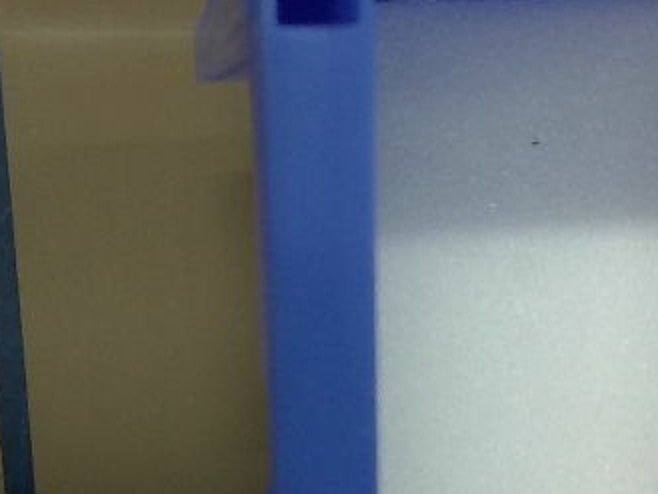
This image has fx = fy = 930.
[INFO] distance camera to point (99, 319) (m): 0.30
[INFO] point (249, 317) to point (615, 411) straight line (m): 0.12
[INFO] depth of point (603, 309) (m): 0.23
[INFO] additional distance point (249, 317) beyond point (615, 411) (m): 0.08
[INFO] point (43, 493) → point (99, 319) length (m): 0.06
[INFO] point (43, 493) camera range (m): 0.31
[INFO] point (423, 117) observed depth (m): 0.22
